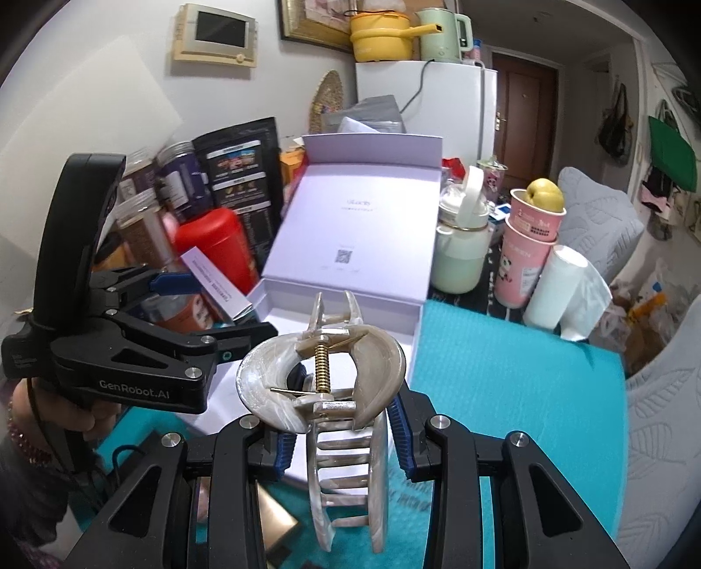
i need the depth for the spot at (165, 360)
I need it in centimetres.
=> Around 9.3 centimetres.
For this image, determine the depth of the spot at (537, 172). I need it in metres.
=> Around 2.642 metres.
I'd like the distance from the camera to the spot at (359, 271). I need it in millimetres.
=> Around 335 millimetres.
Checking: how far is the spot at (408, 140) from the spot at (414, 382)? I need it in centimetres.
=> Around 33.4 centimetres.
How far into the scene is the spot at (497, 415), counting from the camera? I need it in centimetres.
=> Around 24.5 centimetres.
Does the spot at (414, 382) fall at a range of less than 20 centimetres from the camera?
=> No.
